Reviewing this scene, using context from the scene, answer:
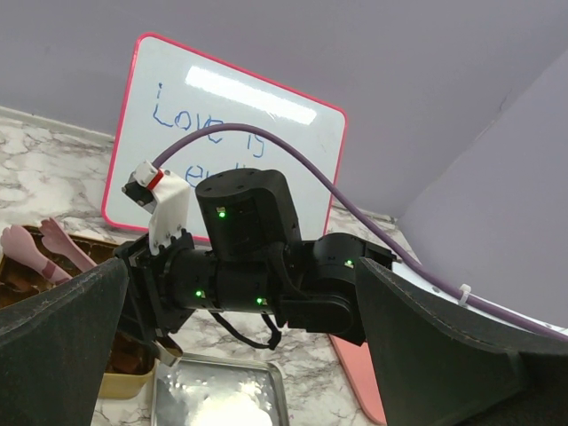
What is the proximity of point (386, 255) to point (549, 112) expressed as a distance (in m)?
0.82

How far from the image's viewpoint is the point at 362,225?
1035mm

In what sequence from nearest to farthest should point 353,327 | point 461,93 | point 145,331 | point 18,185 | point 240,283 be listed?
point 353,327
point 240,283
point 145,331
point 18,185
point 461,93

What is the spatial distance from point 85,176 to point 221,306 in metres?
0.44

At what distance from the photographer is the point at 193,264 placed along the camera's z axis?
34.1cm

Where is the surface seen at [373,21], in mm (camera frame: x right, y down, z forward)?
(168, -363, 742)

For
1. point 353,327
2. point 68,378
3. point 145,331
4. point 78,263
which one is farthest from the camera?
point 78,263

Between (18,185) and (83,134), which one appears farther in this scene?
(83,134)

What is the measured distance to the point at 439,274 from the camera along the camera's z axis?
105.4 cm

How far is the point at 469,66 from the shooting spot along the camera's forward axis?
2.877ft

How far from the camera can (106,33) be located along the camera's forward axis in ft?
2.04

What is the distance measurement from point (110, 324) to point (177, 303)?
0.769ft

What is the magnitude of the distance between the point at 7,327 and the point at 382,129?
934mm

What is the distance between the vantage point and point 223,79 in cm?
63.4

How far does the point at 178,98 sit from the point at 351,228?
56.6 cm

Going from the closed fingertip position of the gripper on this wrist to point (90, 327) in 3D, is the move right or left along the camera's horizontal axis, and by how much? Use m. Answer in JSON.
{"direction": "left", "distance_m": 0.041}

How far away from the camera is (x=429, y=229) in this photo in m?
1.11

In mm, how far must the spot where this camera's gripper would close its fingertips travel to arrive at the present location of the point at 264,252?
158

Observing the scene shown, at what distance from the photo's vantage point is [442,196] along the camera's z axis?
109.9 centimetres

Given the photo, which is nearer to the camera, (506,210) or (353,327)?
(353,327)

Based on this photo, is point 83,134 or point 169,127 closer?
point 169,127

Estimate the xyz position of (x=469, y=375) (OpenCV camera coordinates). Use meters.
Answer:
(0.034, 0.030, 0.073)

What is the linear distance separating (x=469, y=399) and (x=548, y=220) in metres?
0.96

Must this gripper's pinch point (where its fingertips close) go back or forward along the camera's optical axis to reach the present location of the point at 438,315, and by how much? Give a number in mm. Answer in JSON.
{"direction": "back", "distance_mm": 56}

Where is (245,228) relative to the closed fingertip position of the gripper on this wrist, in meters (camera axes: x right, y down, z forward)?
(-0.013, -0.009, 0.148)

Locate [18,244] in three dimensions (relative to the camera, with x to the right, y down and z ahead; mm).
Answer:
(-287, 34, 393)

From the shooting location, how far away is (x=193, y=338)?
1.728ft
